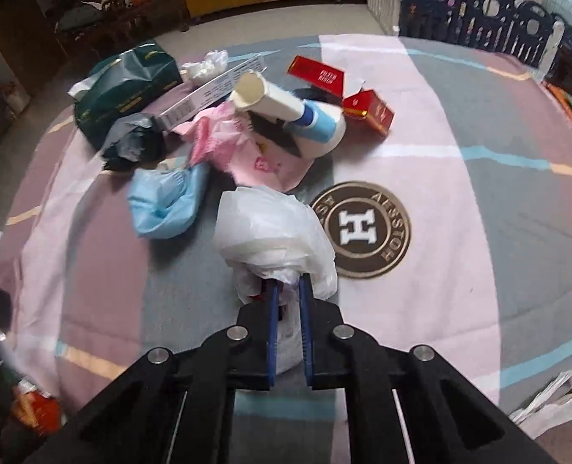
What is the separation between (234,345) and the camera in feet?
0.247

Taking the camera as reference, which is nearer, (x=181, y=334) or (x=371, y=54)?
(x=181, y=334)

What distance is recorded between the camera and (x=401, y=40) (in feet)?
0.991

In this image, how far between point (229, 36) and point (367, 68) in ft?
5.313

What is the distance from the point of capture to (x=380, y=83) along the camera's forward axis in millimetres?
256

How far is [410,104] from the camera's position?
237mm

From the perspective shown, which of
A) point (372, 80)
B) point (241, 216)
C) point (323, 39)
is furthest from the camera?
point (323, 39)

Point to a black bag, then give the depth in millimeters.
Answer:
(133, 145), 216 millimeters

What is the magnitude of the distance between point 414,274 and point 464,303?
0.047 metres

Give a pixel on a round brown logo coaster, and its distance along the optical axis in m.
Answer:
(362, 230), 0.188 m

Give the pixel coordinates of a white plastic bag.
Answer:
(271,230)

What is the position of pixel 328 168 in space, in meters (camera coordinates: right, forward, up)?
(0.036, 0.215, 0.054)

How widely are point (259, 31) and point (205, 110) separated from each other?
1.621 m

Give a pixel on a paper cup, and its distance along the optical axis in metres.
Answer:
(290, 111), 0.150 metres

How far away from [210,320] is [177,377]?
0.368 feet

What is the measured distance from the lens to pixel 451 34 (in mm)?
911

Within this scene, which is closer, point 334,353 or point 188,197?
point 334,353

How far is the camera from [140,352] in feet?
0.551

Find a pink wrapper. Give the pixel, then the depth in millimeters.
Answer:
(235, 145), 169 millimeters

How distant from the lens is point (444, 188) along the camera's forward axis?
192 mm

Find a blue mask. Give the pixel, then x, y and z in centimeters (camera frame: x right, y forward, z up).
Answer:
(167, 200), at (-8.7, 17.6, 2.2)

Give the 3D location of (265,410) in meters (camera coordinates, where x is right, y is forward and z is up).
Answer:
(-0.014, 0.144, -0.120)

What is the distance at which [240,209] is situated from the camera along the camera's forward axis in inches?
4.76
